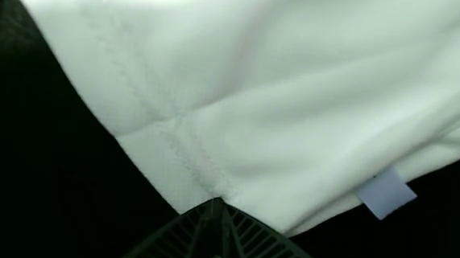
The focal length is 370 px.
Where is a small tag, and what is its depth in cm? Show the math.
Position in the image: (385, 192)
Edges: (367, 206), (404, 181)
Size in pixels = sqrt((404 - 367)^2 + (206 - 181)^2) = 45 px
Actual size: about 1.8 cm
Distance = focal length * actual size / size in pixels = 370 * 1.8 / 45 = 14.8 cm
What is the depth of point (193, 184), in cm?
14.3
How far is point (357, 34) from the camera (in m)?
0.14
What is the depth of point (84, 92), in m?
0.12
